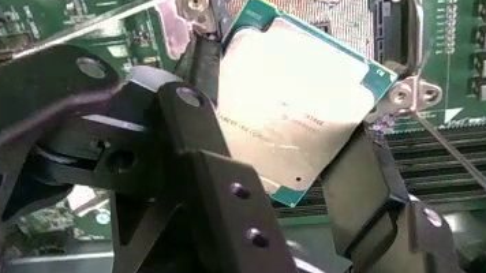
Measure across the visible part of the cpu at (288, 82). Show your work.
Actual size ≈ 4.8 cm
Edges: (234, 20), (344, 146)
Size in the image = √((344 - 234)² + (146 - 20)²) = 167 px
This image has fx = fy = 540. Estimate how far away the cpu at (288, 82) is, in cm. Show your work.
Distance from the camera = focal length × actual size / size in the image = 540 × 4.8 / 167 = 15.5 cm
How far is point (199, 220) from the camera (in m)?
0.080
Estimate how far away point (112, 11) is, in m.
0.196
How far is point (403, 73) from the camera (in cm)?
20.1
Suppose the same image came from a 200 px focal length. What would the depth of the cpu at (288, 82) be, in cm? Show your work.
Distance from the camera = focal length × actual size / size in the image = 200 × 4.8 / 167 = 5.7 cm
